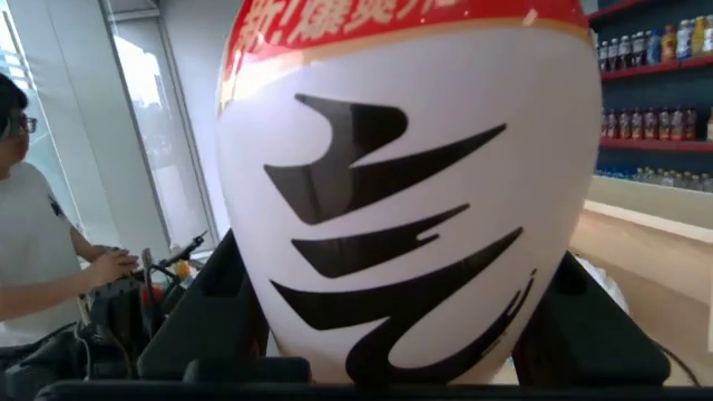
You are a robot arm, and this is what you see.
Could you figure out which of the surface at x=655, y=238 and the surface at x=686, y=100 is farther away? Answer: The surface at x=686, y=100.
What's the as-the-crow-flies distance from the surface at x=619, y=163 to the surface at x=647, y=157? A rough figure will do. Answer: 186 millimeters.
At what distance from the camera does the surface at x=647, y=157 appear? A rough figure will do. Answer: 2162 millimeters.
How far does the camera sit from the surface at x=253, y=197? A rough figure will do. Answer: 62 millimeters.
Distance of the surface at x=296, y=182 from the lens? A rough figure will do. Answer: 56 millimeters.
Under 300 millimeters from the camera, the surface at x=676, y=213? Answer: No.
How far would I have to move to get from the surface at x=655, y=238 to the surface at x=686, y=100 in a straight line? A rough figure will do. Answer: 1939 millimeters.
